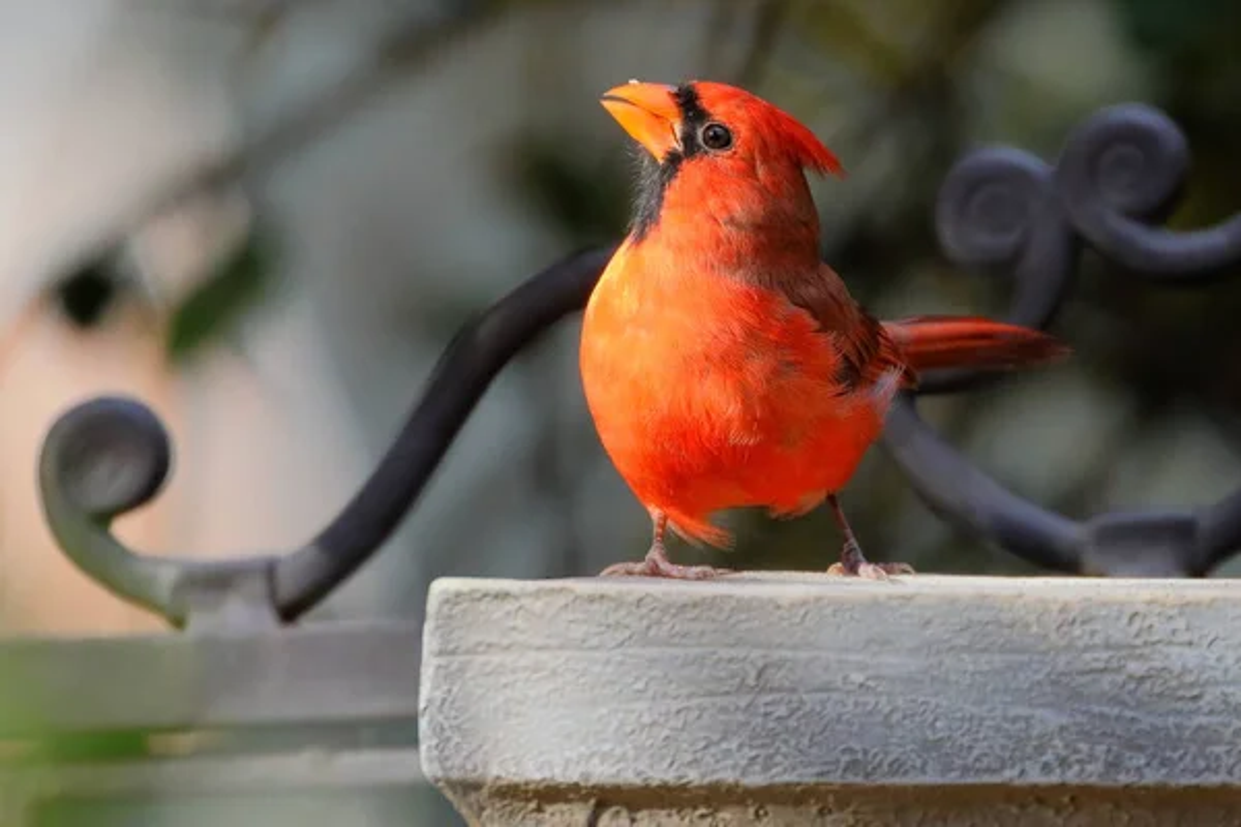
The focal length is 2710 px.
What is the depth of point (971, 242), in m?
1.086
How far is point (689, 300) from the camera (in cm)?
75.4
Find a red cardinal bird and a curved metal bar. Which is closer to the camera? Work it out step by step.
Red cardinal bird: pixel (747, 329), depth ≈ 75.6 cm
Curved metal bar: pixel (292, 584), depth ≈ 108.4 cm
Compare the depths: 75.6 < 108.4
Closer: red cardinal bird
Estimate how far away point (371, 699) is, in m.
1.144
